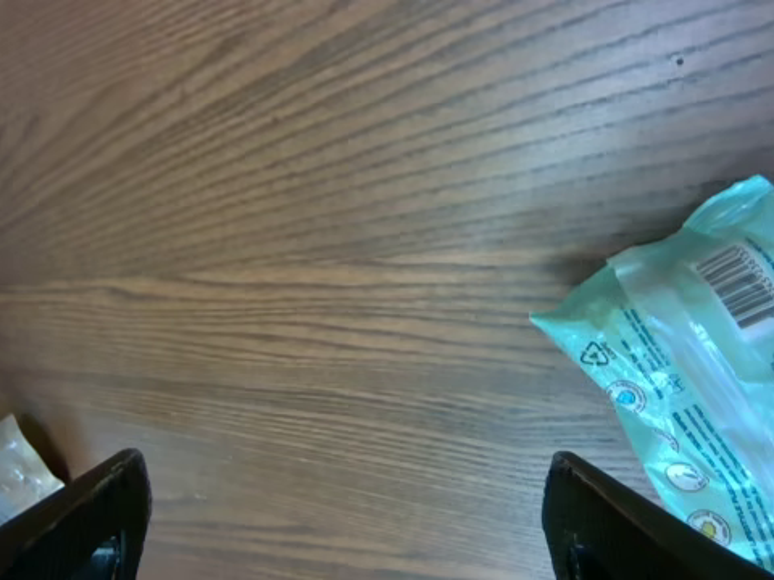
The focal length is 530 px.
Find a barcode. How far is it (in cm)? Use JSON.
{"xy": [729, 271], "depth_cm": 16.1}
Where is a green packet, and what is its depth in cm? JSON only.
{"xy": [690, 329], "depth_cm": 16.6}
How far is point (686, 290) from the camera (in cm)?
16.7
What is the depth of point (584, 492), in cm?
7.8
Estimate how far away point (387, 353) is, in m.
0.264
